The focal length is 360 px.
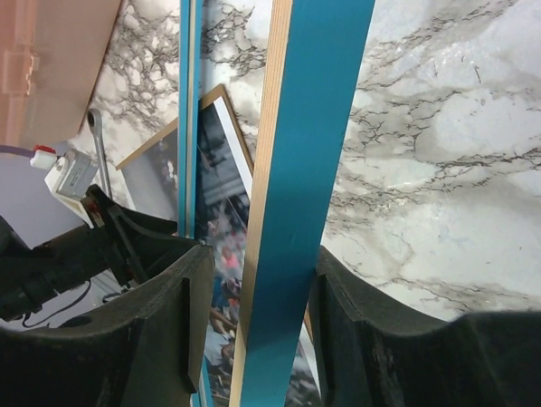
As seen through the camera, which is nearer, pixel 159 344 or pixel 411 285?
pixel 159 344

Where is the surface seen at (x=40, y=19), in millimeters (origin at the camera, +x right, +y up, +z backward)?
(-255, 203, -392)

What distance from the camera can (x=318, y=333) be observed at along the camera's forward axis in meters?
0.116

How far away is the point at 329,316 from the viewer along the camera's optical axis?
9.3 centimetres

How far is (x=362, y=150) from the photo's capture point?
0.294m

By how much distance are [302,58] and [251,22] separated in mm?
276

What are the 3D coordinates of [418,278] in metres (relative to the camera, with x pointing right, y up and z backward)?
(0.123, -0.063, -0.293)

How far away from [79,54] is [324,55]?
0.495 meters

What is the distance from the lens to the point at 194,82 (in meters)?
0.383

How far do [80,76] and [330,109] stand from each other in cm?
53.1

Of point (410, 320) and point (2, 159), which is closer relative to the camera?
point (410, 320)

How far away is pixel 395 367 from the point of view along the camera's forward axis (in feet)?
0.163

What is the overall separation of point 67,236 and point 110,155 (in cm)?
25.6

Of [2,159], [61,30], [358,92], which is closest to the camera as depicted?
[358,92]

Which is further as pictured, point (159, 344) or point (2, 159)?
point (2, 159)

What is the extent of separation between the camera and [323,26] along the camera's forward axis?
0.088 metres

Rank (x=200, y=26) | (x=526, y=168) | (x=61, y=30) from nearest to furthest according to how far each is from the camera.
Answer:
(x=526, y=168)
(x=200, y=26)
(x=61, y=30)

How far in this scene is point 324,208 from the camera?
0.109 metres

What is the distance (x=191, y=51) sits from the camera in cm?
37.4

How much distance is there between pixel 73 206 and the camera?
0.363m

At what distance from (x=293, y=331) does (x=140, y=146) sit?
1.494 ft

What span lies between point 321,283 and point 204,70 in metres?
0.341

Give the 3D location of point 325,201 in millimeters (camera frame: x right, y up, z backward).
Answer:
(17, 1, -108)
